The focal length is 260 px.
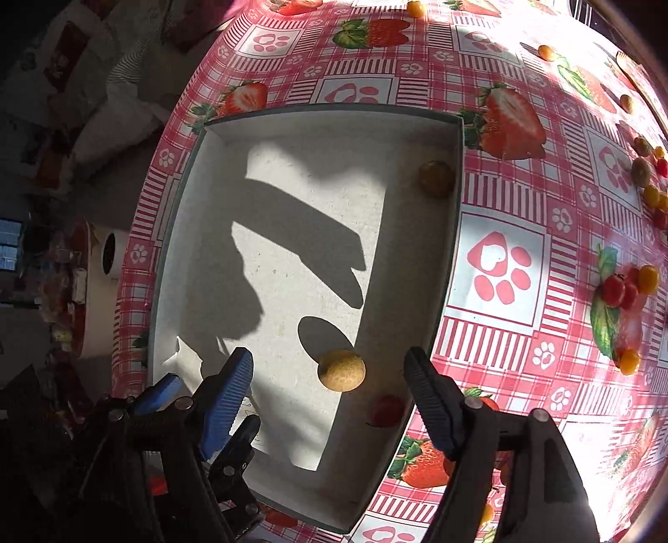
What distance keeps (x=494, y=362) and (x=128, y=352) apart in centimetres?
31.8

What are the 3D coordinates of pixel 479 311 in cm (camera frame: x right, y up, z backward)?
(9.5, -1.7, -14.1)

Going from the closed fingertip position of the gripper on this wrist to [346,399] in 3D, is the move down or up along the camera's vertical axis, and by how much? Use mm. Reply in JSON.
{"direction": "down", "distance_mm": 41}

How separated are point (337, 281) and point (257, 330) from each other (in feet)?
0.234

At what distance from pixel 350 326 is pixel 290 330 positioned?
0.141 ft

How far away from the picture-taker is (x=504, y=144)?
5.34 inches

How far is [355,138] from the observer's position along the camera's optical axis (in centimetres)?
17.1

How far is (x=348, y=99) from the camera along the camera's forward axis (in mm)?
180

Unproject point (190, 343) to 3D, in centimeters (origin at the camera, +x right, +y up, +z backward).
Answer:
(-12.7, -5.5, -21.1)

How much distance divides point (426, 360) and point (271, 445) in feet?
0.513

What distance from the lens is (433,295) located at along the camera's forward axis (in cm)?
14.9

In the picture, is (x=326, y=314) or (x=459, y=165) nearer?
(x=459, y=165)

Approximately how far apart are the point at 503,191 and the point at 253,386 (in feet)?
0.765

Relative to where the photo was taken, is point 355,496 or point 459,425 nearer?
point 459,425

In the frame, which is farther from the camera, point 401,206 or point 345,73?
point 345,73

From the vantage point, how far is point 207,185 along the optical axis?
0.692ft

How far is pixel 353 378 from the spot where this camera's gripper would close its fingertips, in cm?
2.5

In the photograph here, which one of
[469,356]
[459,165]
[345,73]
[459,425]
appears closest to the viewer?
[459,425]

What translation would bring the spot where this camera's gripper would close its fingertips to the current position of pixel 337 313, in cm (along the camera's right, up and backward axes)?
(0.6, 1.8, -3.9)

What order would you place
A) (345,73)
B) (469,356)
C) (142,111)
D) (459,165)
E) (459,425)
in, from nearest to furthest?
1. (459,425)
2. (459,165)
3. (469,356)
4. (345,73)
5. (142,111)

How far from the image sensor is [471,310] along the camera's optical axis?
143 mm

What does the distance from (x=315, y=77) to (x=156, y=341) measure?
0.965 feet

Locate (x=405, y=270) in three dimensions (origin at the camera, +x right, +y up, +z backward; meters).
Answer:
(0.049, 0.009, -0.156)

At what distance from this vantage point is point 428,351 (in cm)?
12.0

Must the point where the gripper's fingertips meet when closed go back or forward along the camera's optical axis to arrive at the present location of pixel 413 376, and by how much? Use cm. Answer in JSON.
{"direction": "back", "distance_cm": 3.1}

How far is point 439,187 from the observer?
13.9cm

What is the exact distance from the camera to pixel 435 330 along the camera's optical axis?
0.397 feet
